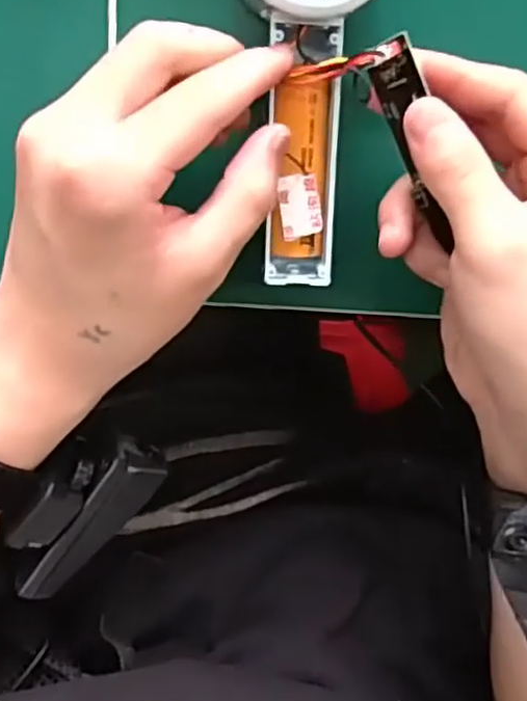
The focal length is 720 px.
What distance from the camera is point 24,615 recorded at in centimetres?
33.7

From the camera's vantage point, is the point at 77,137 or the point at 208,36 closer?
the point at 77,137

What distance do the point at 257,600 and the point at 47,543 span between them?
118 mm

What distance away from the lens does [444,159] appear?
0.230 meters

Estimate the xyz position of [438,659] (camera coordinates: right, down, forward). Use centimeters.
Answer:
(8.6, 15.1, 35.0)

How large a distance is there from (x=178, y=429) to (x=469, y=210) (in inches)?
8.36

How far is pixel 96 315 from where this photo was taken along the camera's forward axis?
23.4 cm

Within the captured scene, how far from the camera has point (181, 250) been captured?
23.0 cm

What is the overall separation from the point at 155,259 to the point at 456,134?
0.106 metres

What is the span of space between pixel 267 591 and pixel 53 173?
0.229 m

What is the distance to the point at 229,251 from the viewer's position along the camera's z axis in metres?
0.239

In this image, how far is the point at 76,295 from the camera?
22.8cm

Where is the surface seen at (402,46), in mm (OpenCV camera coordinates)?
(46, -101, 233)

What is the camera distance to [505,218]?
0.728ft

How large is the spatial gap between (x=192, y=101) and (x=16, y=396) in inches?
4.49

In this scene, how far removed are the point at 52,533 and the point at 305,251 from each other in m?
0.143

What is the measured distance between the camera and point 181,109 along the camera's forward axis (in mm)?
222

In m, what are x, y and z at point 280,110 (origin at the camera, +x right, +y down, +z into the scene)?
(0.006, -0.089, 0.263)

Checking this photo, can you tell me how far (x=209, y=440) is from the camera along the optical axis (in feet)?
1.268
